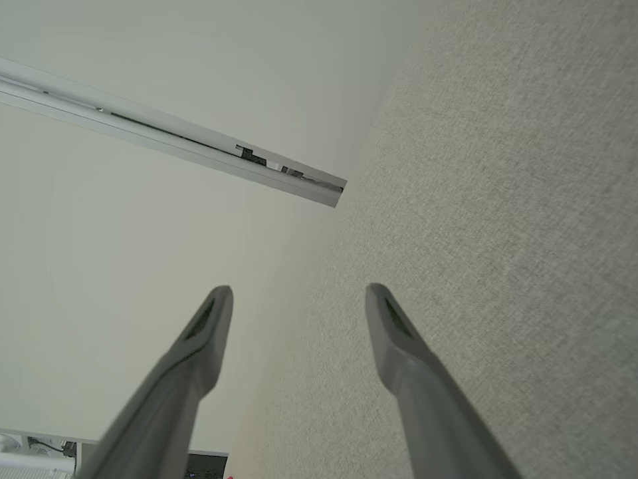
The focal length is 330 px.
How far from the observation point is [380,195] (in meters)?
0.306

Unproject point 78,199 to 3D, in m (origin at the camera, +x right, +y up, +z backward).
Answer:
(-0.491, 0.082, -0.630)

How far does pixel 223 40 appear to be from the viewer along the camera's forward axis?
54.3cm

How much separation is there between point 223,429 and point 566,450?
107.9cm

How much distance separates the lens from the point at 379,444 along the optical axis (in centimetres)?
20.6

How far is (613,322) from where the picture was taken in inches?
4.62

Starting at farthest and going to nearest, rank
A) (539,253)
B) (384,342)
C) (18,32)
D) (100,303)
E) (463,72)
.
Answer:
(100,303) > (18,32) > (463,72) > (539,253) > (384,342)

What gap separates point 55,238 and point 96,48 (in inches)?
15.73

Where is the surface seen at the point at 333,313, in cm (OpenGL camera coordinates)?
(1.3, -7.2, -32.3)

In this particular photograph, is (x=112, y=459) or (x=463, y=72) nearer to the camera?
(x=112, y=459)

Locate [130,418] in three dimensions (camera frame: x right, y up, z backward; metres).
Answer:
(-0.036, -0.034, -0.059)

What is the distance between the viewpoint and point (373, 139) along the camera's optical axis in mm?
375

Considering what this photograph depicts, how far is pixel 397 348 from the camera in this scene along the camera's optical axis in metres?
0.082

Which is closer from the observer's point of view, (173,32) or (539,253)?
(539,253)

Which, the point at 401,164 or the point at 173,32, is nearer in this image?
the point at 401,164

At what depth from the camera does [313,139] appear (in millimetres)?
642

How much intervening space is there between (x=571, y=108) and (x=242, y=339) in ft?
2.689

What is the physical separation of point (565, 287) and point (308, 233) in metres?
0.610

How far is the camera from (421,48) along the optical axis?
0.327 meters

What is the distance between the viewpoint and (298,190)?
686mm

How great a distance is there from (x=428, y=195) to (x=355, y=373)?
0.142 meters

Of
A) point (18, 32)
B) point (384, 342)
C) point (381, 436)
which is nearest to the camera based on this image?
point (384, 342)

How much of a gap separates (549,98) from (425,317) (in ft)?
0.431
